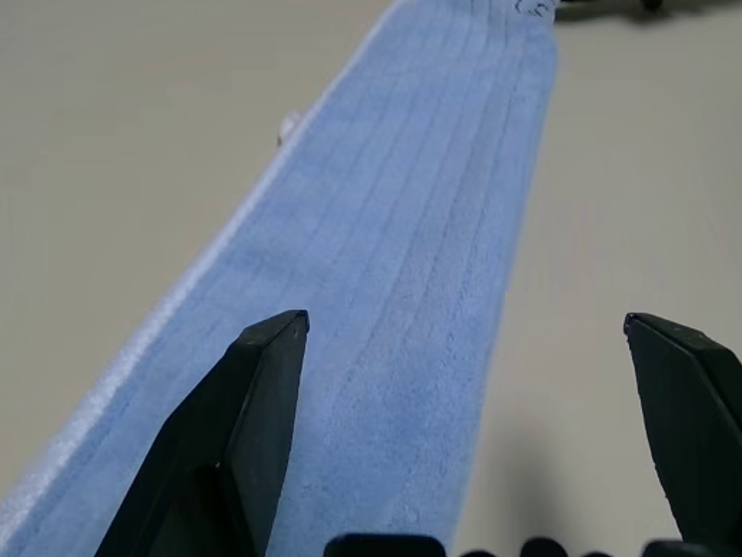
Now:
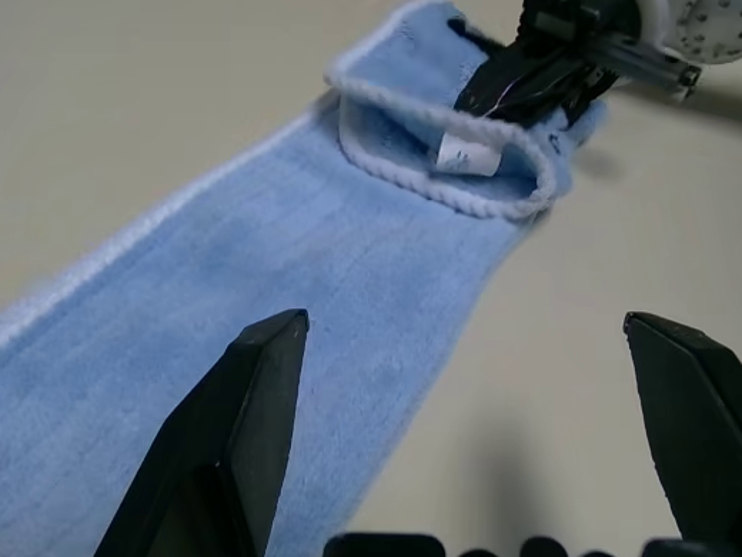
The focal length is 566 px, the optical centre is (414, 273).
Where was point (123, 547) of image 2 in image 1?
on the gripper
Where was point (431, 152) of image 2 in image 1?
moved
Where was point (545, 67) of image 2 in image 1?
moved
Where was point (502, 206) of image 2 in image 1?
moved
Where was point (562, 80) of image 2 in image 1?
moved
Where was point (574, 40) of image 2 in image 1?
moved
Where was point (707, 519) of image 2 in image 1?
on the gripper
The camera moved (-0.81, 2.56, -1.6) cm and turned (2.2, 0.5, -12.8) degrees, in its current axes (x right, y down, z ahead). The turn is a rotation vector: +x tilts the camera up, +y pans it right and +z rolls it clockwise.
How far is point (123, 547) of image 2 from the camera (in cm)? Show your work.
In image 1: it moves with the camera, so can't triangulate
Depth ≈ 6.2 cm
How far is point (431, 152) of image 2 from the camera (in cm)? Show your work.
In image 1: it moved, so can't triangulate
Depth ≈ 23.5 cm
